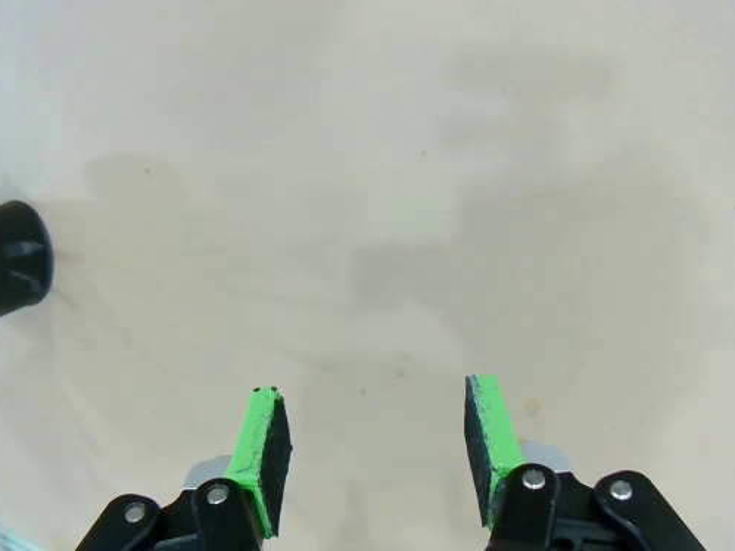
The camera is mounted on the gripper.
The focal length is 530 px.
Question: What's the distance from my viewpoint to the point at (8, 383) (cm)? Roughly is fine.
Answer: Close to 38 cm.

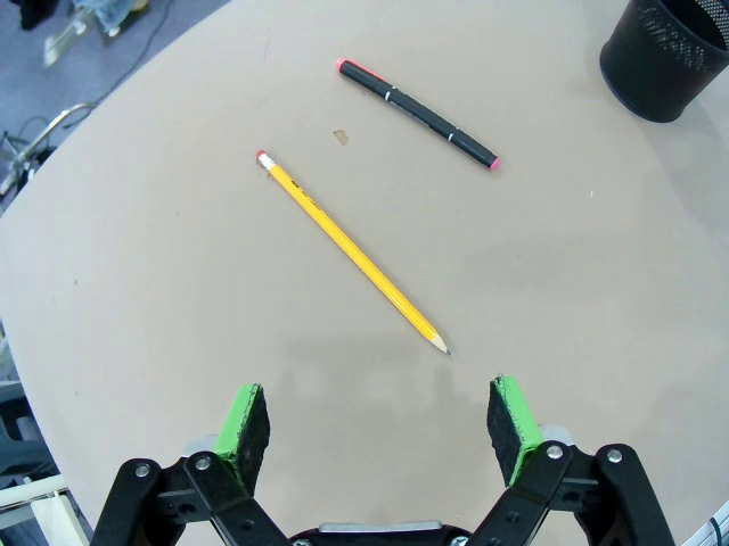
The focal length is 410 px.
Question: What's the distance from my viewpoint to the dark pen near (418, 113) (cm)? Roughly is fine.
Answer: Close to 25 cm.

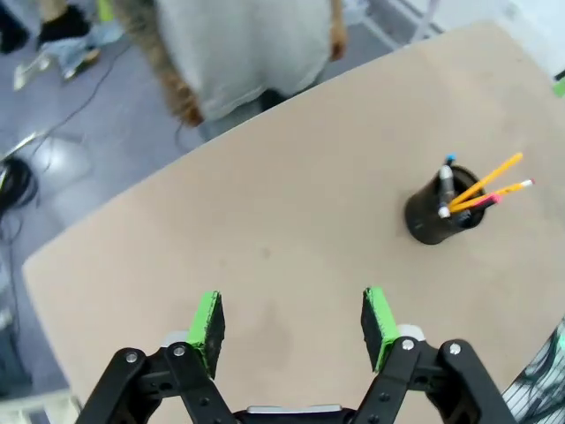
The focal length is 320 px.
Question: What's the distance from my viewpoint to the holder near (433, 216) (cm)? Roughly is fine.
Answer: Close to 36 cm.

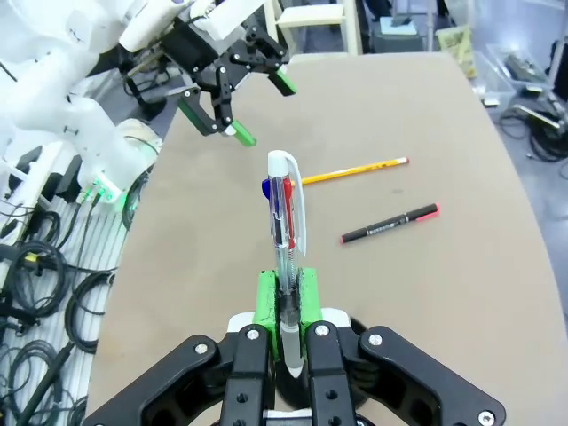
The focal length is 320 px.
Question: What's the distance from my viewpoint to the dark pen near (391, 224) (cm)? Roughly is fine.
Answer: Close to 37 cm.

